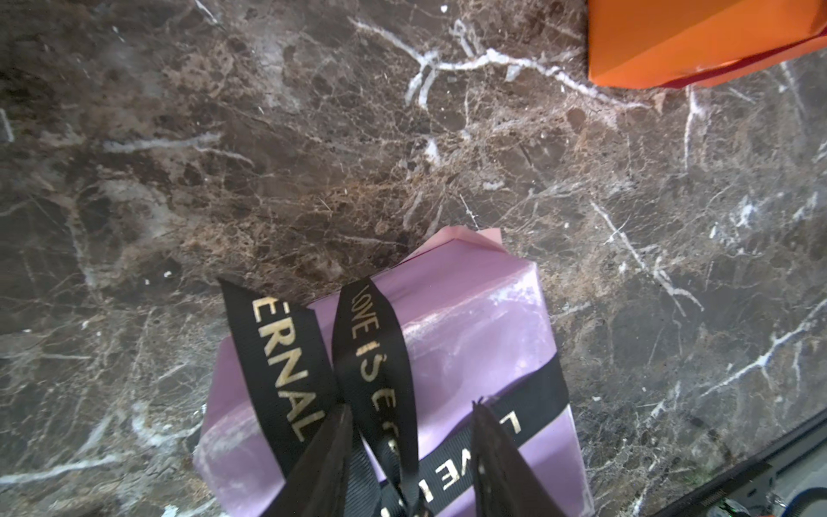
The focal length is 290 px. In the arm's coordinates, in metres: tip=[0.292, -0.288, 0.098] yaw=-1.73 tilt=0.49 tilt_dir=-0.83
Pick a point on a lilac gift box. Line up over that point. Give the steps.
Lilac gift box: pixel (469, 314)
Where the gripper would land: (410, 421)
Offset right in the picture ≈ 0.025 m
Offset up in the picture ≈ 0.030 m
Picture right, in the arm's axes = (cos(yaw), sin(yaw)) = (cos(-1.73), sin(-1.73)) = (-0.159, -0.987)
Picture up, in the arm's axes = (-sin(yaw), cos(yaw)) = (0.987, -0.159)
Move = offset right * picture right + offset up * picture up = 0.025 * (-0.159, -0.987) + 0.030 * (0.987, -0.159) = (0.026, -0.029) m
Goal = tip + move = (0.292, -0.288) + (0.026, -0.029) = (0.318, -0.317) m
Length of the move = sqrt(0.026^2 + (-0.029)^2) = 0.039 m
Lined up before the move (within 0.02 m)? 0.039 >= 0.02, so no
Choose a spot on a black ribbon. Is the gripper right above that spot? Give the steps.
Black ribbon: pixel (371, 340)
Where the gripper would land: (410, 421)
Offset right in the picture ≈ -0.012 m
Offset up in the picture ≈ 0.024 m
Picture right, in the arm's axes = (cos(yaw), sin(yaw)) = (cos(-1.73), sin(-1.73)) = (-0.159, -0.987)
Picture up, in the arm's axes = (-sin(yaw), cos(yaw)) = (0.987, -0.159)
Move = offset right * picture right + offset up * picture up = -0.012 * (-0.159, -0.987) + 0.024 * (0.987, -0.159) = (0.026, 0.008) m
Goal = tip + move = (0.292, -0.288) + (0.026, 0.008) = (0.318, -0.280) m
Length of the move = sqrt(0.026^2 + 0.008^2) = 0.027 m
Lined up (within 0.02 m)? 0.027 >= 0.02, so no
